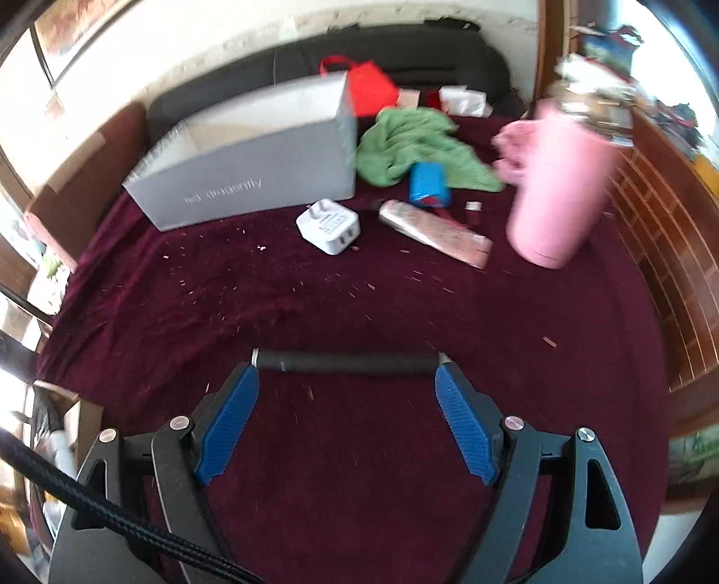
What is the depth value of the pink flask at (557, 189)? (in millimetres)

147

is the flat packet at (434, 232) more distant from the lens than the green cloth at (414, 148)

nope

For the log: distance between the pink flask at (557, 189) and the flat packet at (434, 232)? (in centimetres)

12

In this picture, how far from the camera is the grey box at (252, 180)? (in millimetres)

256

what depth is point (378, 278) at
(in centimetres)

23

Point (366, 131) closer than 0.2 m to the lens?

nope

